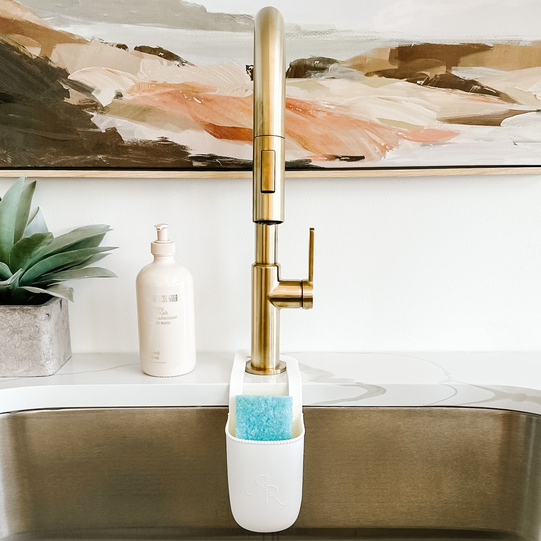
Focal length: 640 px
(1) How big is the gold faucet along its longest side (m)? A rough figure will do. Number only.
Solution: 0.46
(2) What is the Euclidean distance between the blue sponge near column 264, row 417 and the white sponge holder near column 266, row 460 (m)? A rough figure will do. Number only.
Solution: 0.05
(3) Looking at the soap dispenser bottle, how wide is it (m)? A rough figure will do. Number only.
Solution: 0.07
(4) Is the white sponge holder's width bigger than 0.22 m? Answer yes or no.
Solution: No.
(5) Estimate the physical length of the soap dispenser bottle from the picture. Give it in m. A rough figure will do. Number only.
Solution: 0.20
